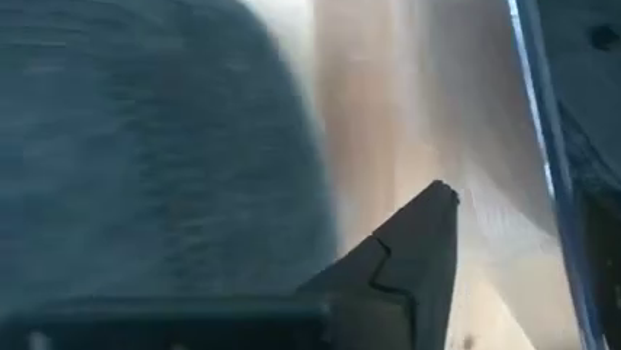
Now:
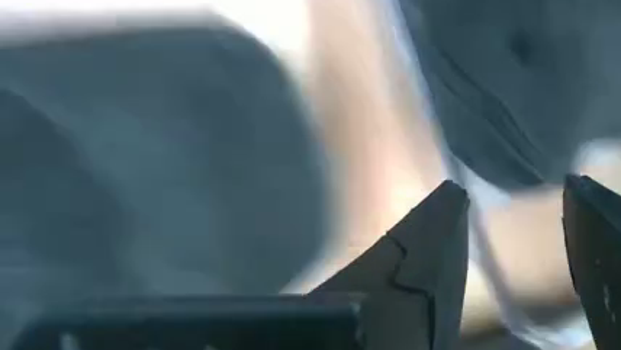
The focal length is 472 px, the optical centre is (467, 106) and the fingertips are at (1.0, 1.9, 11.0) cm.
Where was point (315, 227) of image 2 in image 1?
[313, 248]
